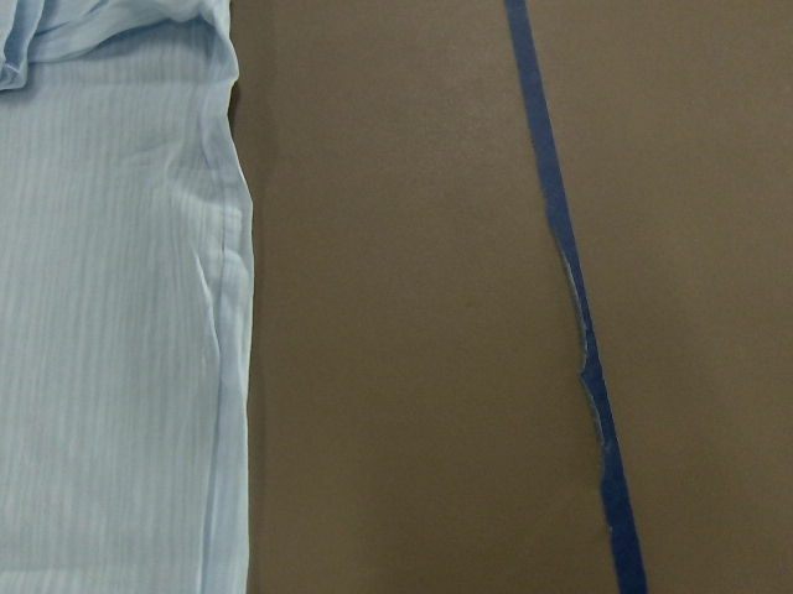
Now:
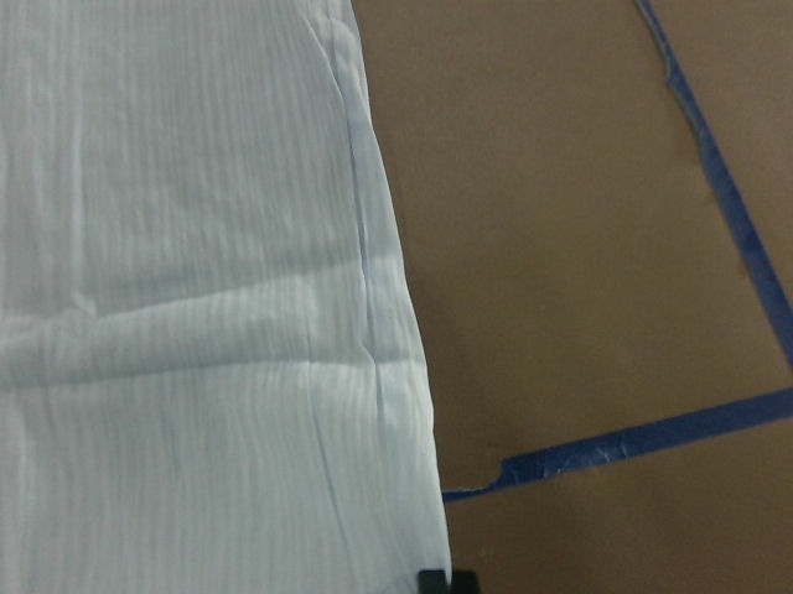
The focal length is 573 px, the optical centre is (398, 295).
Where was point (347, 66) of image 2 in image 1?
[232, 311]
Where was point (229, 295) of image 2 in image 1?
[62, 574]
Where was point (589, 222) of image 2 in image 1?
[459, 545]
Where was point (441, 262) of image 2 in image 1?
[290, 571]
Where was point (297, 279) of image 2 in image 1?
[134, 570]
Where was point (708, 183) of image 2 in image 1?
[603, 515]
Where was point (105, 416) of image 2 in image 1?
out of view
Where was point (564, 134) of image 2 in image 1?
[453, 426]
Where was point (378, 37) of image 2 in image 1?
[275, 272]
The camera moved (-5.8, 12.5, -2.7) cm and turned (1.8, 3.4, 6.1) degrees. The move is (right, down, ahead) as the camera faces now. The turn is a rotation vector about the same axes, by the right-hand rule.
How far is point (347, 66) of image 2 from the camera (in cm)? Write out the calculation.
Match in image 1: (232, 311)
Lens distortion: small
Without the rotation = (232, 311) rotated by (-1.8, -3.4, -6.1) degrees = (198, 349)
Disparity in y = 349 - 66 = 283 px
Pixels from centre = 349 - 295 = 54 px
Depth = (focal length × move down - pixels from centre × move ahead) / disparity = (573 × 12.5 - 54 × (-2.7)) / 283 = (7162.5 - (-145.8)) / 283 = 7308.3 / 283 = 25.8 cm
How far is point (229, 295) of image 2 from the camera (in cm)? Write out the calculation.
Match in image 1: (62, 574)
Lens distortion: small
Without the rotation = (62, 574) rotated by (-1.8, -3.4, -6.1) degrees = (43, 646)
Disparity in y = 646 - 295 = 351 px
Pixels from centre = 646 - 295 = 351 px
Depth = (focal length × move down - pixels from centre × move ahead) / disparity = (573 × 12.5 - 351 × (-2.7)) / 351 = (7162.5 - (-947.7)) / 351 = 8110.2 / 351 = 23.1 cm
